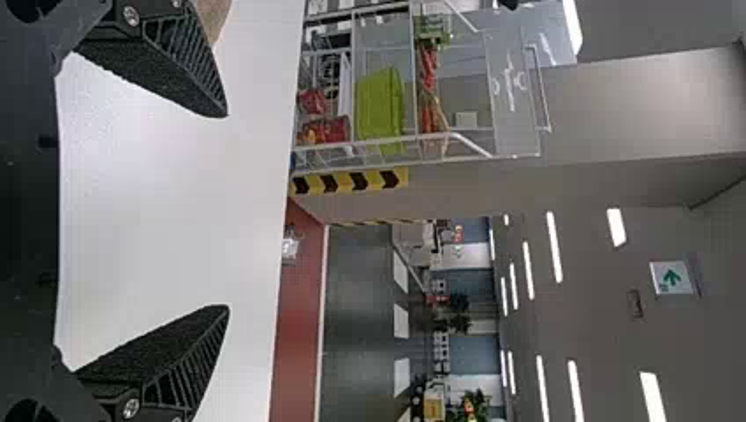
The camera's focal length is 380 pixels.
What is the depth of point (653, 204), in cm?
261.6
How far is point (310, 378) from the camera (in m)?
2.70
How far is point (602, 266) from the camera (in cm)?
433.8
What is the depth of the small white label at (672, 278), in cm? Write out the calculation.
Actual span ≈ 22.1 cm
Opposite edges: (672, 262), (672, 294)
Span in the image = 294 - 262 = 32 px
Distance = focal length * actual span / span in the image = 380 * 22.1 / 32 = 262.4 cm
